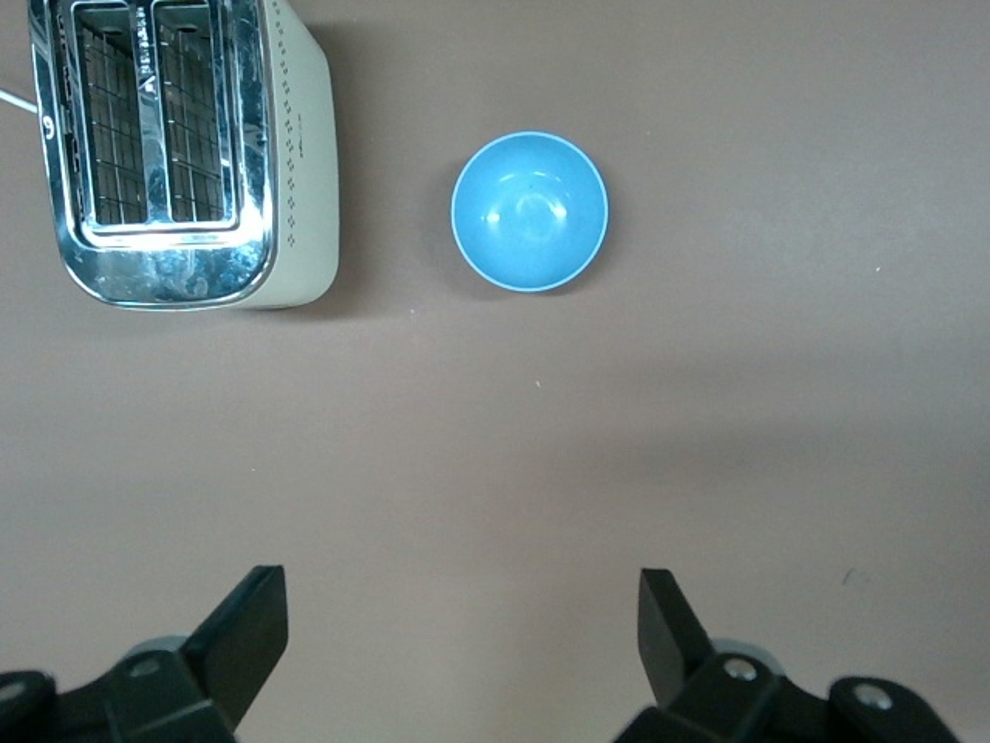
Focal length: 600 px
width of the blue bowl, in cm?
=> Around 13.7 cm across.
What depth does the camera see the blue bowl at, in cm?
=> It's about 54.9 cm away.
